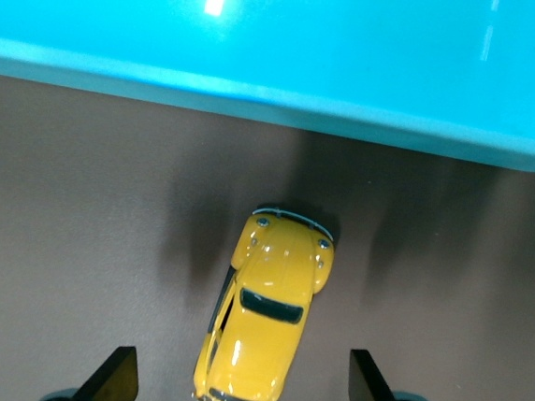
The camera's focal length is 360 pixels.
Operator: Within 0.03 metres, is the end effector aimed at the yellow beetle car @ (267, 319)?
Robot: Yes
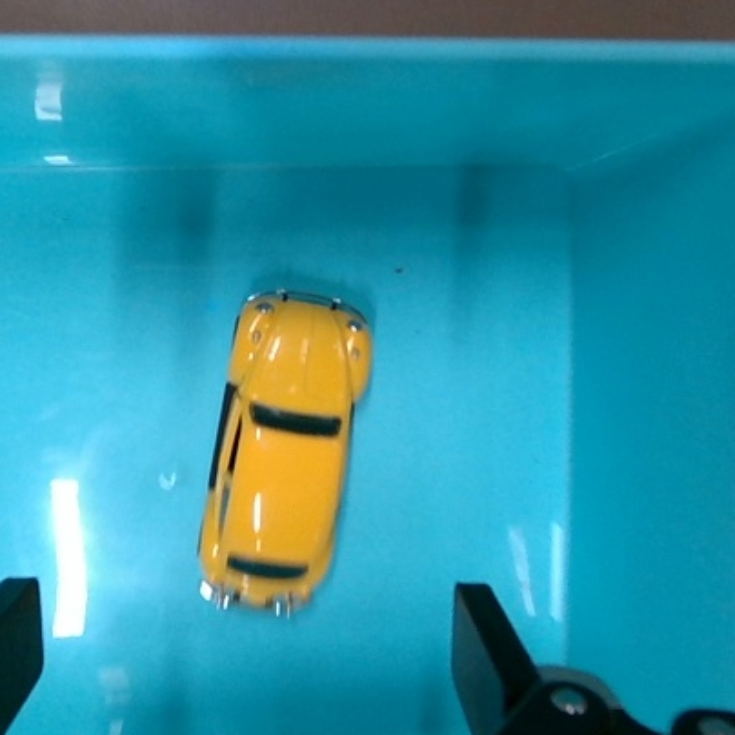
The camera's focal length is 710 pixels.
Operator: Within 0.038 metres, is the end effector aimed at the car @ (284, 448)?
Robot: Yes
